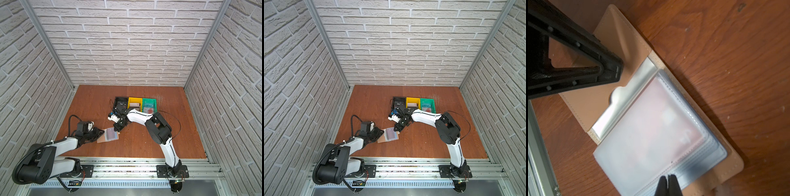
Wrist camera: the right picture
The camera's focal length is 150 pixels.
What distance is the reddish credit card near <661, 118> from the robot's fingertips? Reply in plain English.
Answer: The Euclidean distance from the gripper fingertips to the reddish credit card near <661, 118> is 42 millimeters.
